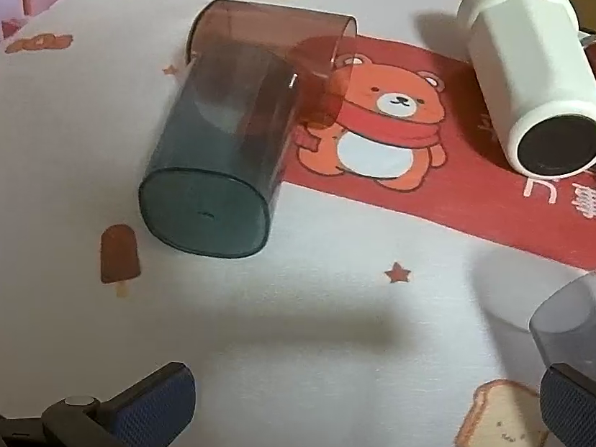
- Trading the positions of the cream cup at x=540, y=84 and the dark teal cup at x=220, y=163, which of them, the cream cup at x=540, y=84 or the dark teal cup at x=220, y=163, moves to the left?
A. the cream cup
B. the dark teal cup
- A.
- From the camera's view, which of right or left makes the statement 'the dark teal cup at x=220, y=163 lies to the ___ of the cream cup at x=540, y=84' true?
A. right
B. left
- B.
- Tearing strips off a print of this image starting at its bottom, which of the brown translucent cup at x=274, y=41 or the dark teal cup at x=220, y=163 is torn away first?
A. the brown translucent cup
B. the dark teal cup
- B.
